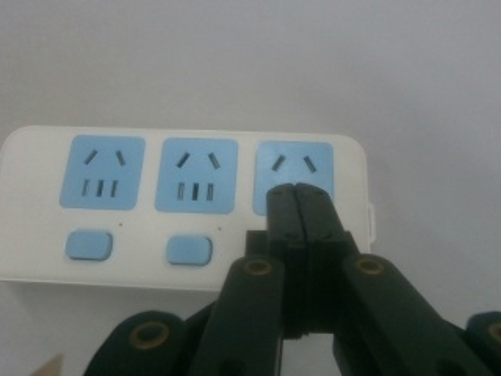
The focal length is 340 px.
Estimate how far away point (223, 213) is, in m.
0.144
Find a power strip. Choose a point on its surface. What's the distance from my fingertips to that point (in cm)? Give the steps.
Where the fingertips would meet: pixel (290, 207), depth ≈ 11.2 cm
Power strip: pixel (168, 204), depth ≈ 14.6 cm
Forward = object depth - fingertip depth = 14.6 - 11.2 = 3.4 cm
Right of the fingertips ≈ -5.0 cm
Down from the fingertips ≈ 0.1 cm
Total distance = sqrt(forward^2 + right^2 + down^2) = sqrt(3.4^2 + (-5.0)^2 + 0.1^2) = 6.0 cm
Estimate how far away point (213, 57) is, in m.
0.203
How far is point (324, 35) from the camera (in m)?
0.206
